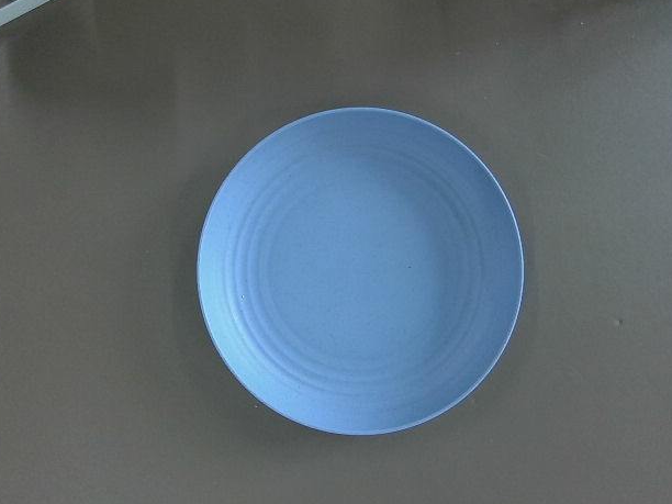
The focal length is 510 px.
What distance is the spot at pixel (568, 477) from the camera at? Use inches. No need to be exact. Approximately 15 inches.
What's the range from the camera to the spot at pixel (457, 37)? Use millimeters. Approximately 389 millimeters.
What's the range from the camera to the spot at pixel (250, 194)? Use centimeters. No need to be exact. Approximately 37 centimeters.
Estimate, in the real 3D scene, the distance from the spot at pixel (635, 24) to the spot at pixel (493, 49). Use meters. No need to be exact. Approximately 0.11 meters.
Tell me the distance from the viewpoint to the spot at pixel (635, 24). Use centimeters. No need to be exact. Approximately 39 centimeters.
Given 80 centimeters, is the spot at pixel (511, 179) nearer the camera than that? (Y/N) Y.
